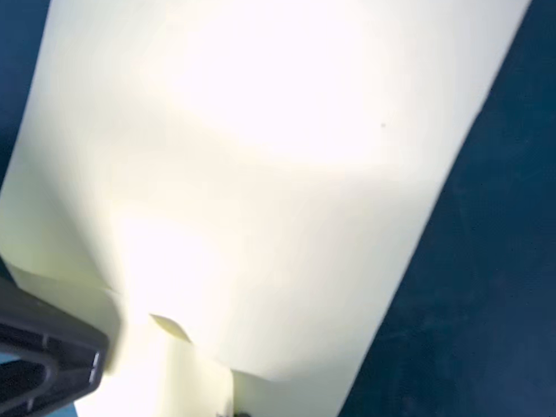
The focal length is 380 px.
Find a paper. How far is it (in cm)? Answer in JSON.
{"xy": [270, 58], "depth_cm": 7.6}
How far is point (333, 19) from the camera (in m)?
0.07
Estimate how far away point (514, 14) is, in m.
0.07
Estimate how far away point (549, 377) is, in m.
0.08
